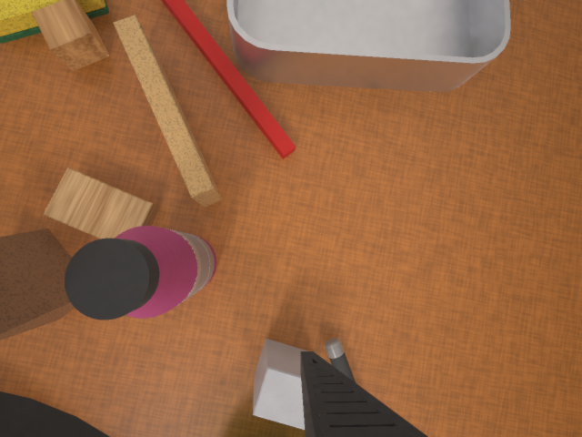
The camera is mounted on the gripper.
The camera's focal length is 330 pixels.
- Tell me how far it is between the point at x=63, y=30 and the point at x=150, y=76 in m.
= 0.083
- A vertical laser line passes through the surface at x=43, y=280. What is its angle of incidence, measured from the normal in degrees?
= 70
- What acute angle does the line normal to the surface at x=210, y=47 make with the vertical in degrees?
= 1
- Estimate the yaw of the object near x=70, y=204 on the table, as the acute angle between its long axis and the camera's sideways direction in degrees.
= 23
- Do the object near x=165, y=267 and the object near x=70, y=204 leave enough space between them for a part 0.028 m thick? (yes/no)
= no
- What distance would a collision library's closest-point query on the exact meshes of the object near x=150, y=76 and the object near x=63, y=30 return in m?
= 0.025
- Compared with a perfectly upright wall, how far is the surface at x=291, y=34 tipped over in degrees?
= 90
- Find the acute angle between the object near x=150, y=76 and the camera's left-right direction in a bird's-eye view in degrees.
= 65
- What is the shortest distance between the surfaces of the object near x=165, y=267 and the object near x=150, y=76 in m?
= 0.023
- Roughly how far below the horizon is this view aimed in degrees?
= 82
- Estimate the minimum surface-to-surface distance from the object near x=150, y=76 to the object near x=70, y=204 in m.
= 0.030
